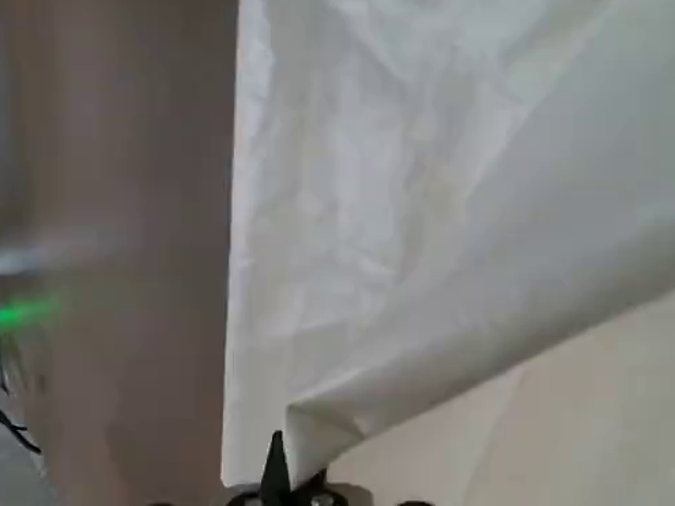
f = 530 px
From this vantage point, how far off is the spot at (x=369, y=197)? Round it.
Maybe 27 cm.
Tell me the distance between the spot at (x=219, y=119) and the spot at (x=120, y=381). Round it.
That's roughly 37 cm.
Estimate the distance from the camera to the spot at (x=40, y=320). Round it.
Looks like 75 cm.
